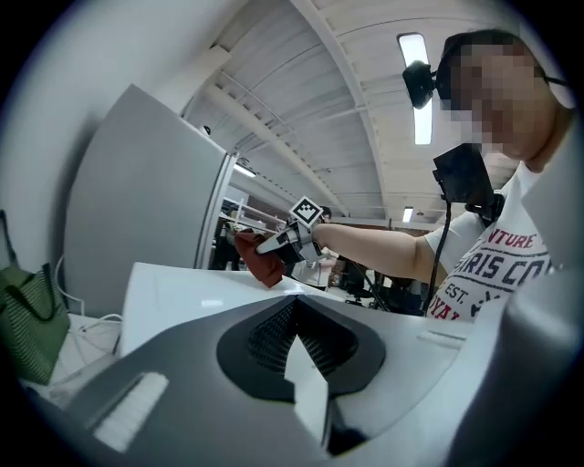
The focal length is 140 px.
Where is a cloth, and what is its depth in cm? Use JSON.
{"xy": [263, 262], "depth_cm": 33.5}
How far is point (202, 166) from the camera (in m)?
0.483
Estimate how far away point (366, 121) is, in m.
1.314
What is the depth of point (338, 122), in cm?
163.8
